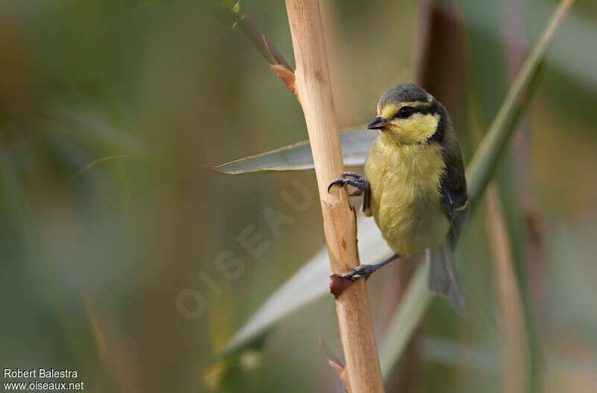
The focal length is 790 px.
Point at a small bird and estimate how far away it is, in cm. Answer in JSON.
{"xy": [415, 186], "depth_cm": 34.3}
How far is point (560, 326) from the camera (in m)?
0.41
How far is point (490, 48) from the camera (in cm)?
30.8
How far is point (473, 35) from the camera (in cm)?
30.5
